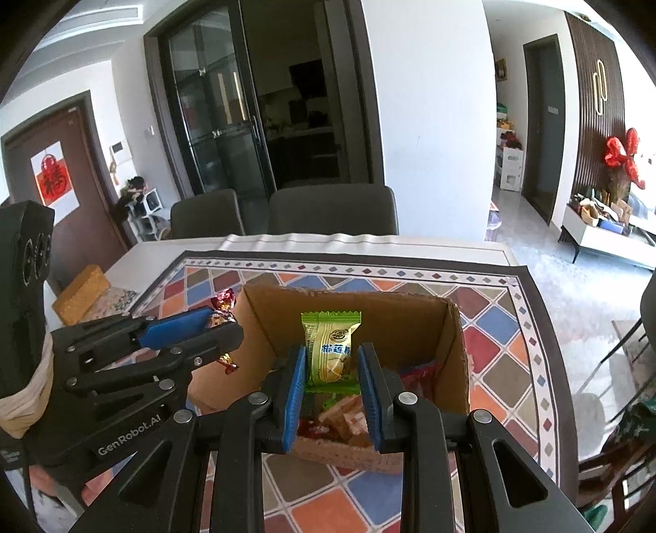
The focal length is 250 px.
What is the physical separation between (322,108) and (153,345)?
3519mm

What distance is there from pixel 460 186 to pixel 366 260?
95.9cm

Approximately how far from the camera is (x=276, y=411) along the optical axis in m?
0.073

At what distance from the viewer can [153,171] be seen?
1568 millimetres

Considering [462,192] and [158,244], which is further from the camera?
[462,192]

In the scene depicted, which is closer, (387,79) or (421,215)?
(387,79)

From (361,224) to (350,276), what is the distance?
0.202 meters

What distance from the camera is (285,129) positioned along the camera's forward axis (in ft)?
9.933

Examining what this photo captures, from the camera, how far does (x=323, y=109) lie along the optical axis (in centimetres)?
277.2

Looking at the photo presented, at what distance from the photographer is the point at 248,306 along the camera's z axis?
0.975 feet

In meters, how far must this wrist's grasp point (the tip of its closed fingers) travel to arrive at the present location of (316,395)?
0.211

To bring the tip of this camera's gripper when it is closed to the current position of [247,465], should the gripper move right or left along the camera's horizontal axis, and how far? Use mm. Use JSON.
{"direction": "left", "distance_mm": 22}

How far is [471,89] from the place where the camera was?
2.601 feet

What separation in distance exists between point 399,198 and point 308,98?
2542 mm

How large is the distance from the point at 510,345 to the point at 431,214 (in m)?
1.123

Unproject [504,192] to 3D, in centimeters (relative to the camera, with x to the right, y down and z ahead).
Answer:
(227.2, -118.4, 262.0)

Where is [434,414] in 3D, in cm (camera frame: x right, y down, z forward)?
(3.2, 4.2, 6.7)

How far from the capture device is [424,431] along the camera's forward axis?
2.37 inches

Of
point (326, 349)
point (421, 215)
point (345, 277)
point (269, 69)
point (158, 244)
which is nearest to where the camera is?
point (326, 349)

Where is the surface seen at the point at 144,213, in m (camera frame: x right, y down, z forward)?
(-1.571, -0.575, 1.642)

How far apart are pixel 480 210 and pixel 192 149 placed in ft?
6.579

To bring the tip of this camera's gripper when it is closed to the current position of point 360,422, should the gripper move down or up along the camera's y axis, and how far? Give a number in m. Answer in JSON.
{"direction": "down", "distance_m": 0.118}

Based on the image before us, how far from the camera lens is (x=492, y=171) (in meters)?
1.030

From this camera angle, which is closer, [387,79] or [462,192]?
[387,79]

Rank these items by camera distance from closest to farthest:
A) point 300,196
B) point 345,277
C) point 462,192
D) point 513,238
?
point 345,277 < point 300,196 < point 462,192 < point 513,238

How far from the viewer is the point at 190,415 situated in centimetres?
6.4

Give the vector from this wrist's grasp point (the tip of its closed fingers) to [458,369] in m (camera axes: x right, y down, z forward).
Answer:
(0.102, 0.034, 0.050)
